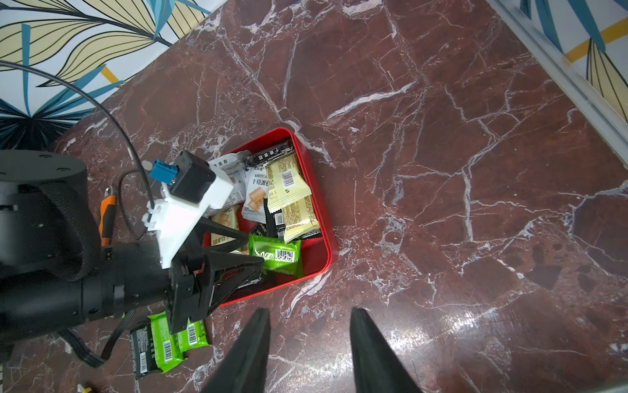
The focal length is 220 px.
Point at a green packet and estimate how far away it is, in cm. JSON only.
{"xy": [282, 255], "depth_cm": 29.5}
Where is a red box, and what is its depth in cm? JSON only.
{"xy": [319, 250], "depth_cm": 31.2}
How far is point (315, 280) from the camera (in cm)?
31.2
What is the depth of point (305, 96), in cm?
35.8
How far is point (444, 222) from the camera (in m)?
0.275
